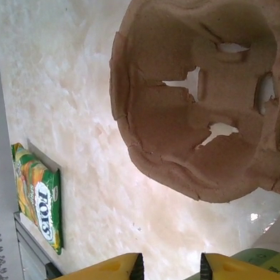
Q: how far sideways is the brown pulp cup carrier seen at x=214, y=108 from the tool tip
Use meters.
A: right: 0.027
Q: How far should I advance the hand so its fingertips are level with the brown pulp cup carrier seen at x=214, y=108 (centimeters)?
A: 10.3
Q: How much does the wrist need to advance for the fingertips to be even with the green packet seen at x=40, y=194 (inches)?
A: 10.6
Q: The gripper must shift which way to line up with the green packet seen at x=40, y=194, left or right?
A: left
